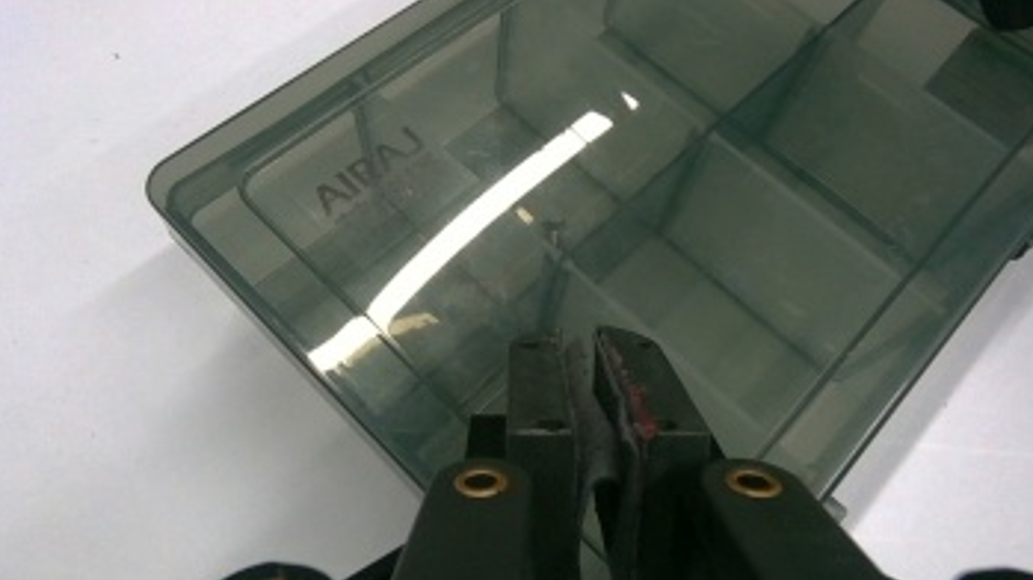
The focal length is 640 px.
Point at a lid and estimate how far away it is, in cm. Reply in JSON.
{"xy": [747, 179], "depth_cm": 14.5}
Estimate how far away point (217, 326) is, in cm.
16.3
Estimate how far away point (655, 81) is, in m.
0.200
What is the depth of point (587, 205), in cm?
18.1
